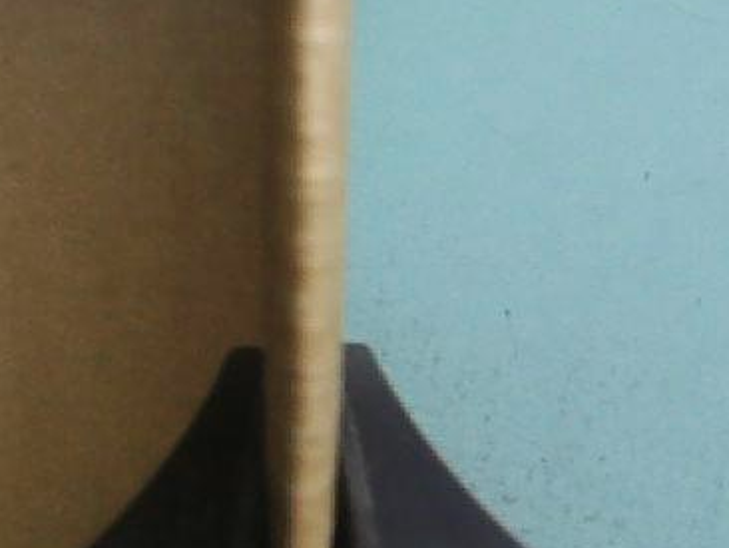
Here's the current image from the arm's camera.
pixel (381,387) distance to camera (cm): 10.7
depth at pixel (594,154) (cm): 43.0
sensor-to-pixel (562,491) distance (cm): 38.4
depth reading for pixel (417,309) (cm): 40.1
real distance pixel (417,309) to pixel (608,477) (cm): 9.2
range to pixel (522,357) (cm): 39.9
distance camera to pixel (608,477) (cm): 38.7
